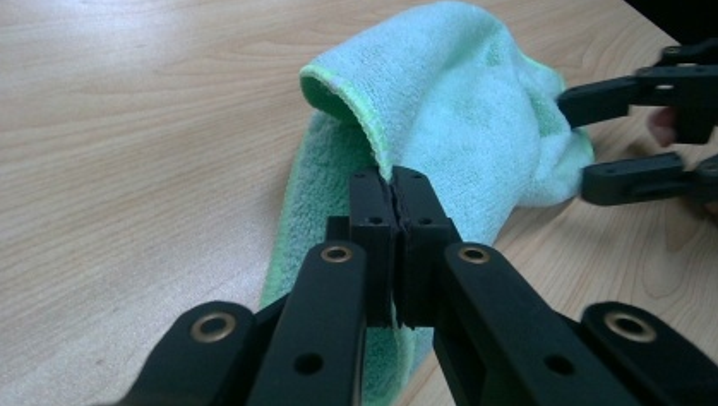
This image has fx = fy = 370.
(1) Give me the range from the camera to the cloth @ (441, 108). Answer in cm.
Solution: It's 16.7 cm away.
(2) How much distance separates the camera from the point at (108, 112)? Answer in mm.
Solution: 156 mm.
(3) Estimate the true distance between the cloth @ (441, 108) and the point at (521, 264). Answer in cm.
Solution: It comes to 8.4 cm.
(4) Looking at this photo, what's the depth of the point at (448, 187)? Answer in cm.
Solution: Roughly 13.9 cm from the viewpoint.
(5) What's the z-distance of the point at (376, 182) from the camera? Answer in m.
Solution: About 0.105 m from the camera.
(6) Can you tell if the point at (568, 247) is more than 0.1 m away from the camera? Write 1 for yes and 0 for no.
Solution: 1
